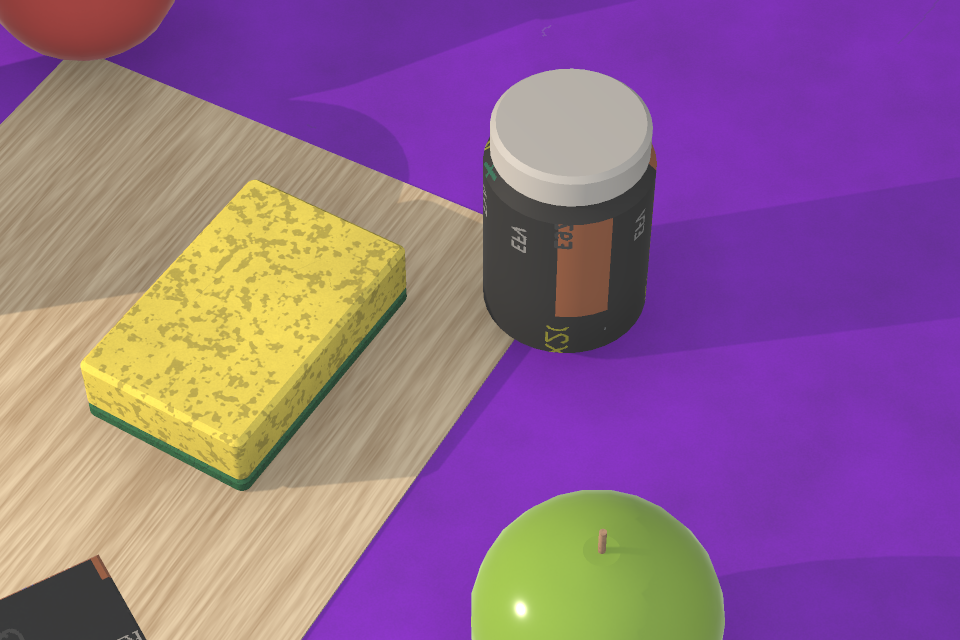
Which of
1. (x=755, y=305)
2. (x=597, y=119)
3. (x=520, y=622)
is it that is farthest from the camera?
(x=755, y=305)

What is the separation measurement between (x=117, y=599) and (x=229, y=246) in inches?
13.03

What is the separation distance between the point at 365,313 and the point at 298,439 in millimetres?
53

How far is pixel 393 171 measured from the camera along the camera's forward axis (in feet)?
2.99

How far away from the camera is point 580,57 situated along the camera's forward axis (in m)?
0.95

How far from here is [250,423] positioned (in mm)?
791

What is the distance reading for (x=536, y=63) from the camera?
0.95 metres

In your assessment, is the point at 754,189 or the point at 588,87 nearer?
the point at 588,87

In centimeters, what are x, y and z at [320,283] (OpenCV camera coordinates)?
(-5.9, -1.4, 83.3)

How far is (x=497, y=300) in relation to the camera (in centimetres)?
84.0

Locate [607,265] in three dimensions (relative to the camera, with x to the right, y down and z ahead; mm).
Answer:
(46, -20, 808)

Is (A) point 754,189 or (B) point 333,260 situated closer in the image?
(B) point 333,260

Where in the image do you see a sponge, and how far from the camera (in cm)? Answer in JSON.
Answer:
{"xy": [245, 333], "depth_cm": 81.8}

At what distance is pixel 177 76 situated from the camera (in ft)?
3.11

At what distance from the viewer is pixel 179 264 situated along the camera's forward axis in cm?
83.9

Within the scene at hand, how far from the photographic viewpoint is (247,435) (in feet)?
2.59

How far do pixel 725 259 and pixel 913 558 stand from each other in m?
0.15

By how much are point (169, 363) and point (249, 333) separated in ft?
0.10
